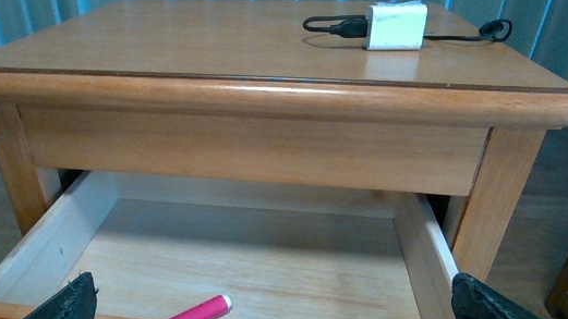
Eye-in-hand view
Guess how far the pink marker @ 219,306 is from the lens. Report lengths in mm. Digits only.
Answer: 370
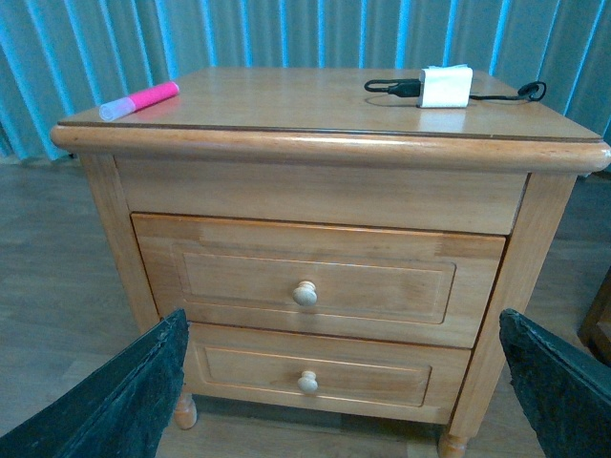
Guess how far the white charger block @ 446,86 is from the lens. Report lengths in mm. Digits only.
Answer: 354
